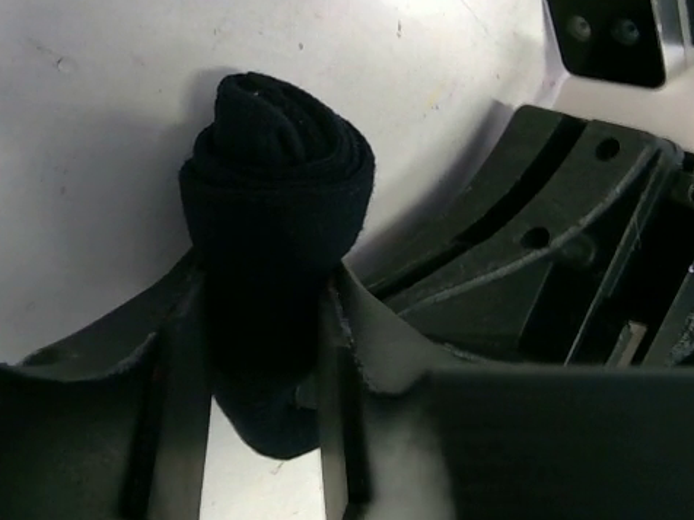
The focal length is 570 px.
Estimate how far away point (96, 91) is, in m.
0.117
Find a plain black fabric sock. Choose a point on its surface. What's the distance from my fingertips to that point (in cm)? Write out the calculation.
Where the fingertips would meet: at (268, 253), depth ≈ 14.9 cm
Plain black fabric sock: at (279, 175), depth ≈ 11.1 cm
Ahead = object depth − fingertip depth = 11.1 − 14.9 = -3.8 cm
Right of the fingertips ≈ 0.4 cm
Down from the fingertips ≈ -2.0 cm
Total distance = √(ahead² + right² + down²) = √((-3.8)² + 0.4² + (-2.0)²) = 4.3 cm
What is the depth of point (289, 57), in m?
0.143
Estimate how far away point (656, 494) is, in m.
0.029
